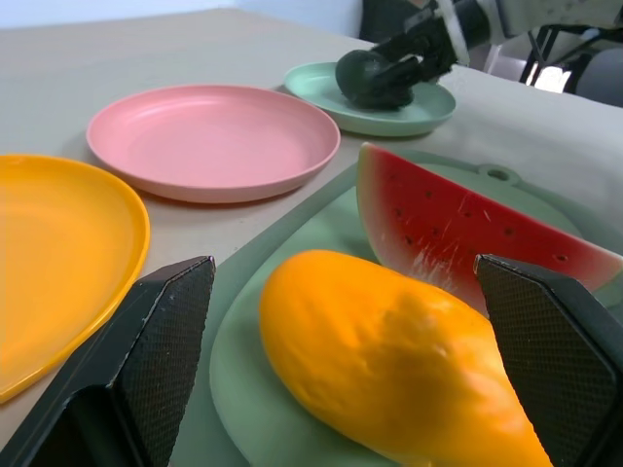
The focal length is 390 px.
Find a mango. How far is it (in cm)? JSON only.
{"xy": [385, 357], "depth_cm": 11.1}
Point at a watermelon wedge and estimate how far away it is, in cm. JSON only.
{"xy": [426, 224], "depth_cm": 18.9}
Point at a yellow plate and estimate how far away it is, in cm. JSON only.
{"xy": [74, 224], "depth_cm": 21.8}
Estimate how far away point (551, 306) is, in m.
0.07
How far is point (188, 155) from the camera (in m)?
0.30
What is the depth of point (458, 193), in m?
0.18
